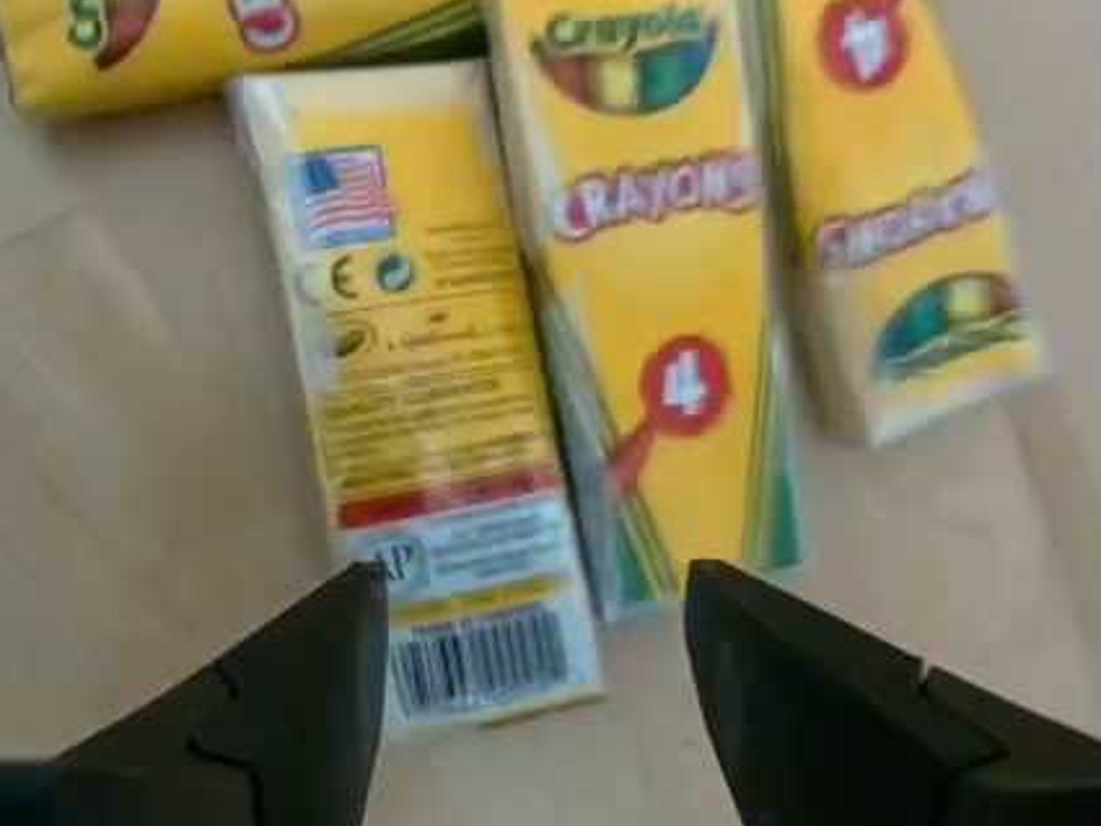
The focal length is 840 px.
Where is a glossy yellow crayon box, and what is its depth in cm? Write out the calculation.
Pixel: (615, 47)
Edge pixels: (536, 302), (764, 266)
Span in the image = sqrt((764 - 536)**2 + (302 - 266)**2) = 231 px
Physical span ~ 3.5 cm
Depth = focal length * physical span / span in the image = 840 * 3.5 / 231 = 12.7 cm
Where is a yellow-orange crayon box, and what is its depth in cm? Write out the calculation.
Pixel: (115, 42)
Edge pixels: (3, 47), (472, 47)
Span in the image = 472 - 3 = 469 px
Physical span ~ 6.3 cm
Depth = focal length * physical span / span in the image = 840 * 6.3 / 469 = 11.3 cm
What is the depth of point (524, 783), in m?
0.136
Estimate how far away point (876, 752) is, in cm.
6.6
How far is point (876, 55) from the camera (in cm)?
12.7
